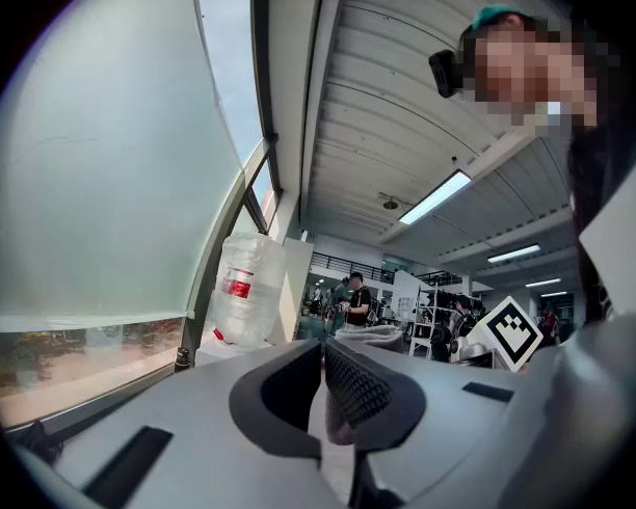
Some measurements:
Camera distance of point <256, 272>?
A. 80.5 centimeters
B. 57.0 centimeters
B. 57.0 centimeters
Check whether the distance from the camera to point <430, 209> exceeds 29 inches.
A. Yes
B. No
A. Yes
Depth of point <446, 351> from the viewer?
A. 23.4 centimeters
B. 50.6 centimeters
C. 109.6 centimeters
C. 109.6 centimeters
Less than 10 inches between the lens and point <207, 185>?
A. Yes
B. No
B. No
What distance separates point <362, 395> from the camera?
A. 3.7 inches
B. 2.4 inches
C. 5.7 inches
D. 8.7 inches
B. 2.4 inches
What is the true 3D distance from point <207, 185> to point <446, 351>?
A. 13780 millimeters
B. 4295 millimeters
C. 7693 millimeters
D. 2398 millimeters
D. 2398 millimeters
